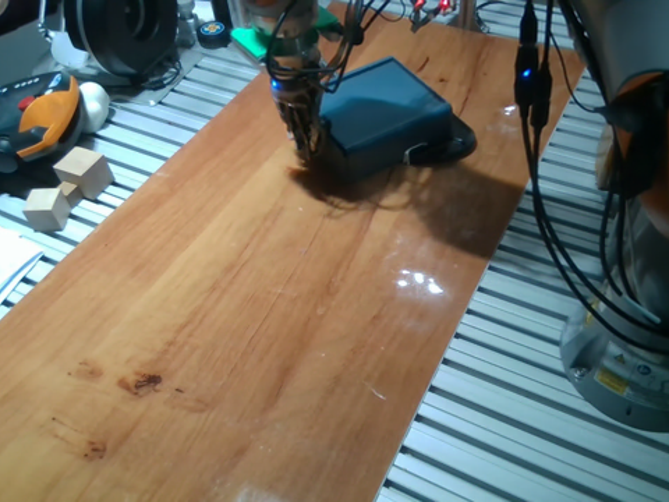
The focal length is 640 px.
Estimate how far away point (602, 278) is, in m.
0.728
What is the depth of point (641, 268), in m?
0.683
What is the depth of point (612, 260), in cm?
71.8
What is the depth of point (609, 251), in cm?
73.2
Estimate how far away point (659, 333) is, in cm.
67.5
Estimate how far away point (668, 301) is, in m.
0.662
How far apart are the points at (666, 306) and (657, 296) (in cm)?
1.3
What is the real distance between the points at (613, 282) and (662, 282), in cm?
5.2
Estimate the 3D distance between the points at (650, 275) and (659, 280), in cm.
1.1
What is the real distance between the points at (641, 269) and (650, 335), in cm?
7.0
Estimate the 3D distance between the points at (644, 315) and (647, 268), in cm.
5.0
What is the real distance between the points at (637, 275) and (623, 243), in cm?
4.5
